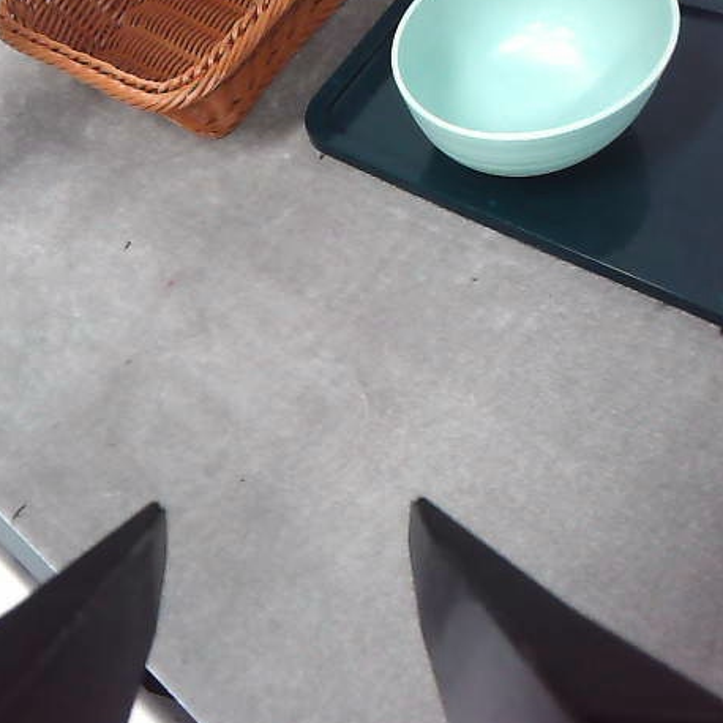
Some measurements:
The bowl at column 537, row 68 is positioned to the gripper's right.
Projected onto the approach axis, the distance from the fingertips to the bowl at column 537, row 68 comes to 0.288 m.
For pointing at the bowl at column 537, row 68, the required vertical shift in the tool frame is up.
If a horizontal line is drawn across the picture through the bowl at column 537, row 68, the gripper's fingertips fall below it.
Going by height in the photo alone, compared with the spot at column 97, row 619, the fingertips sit higher.
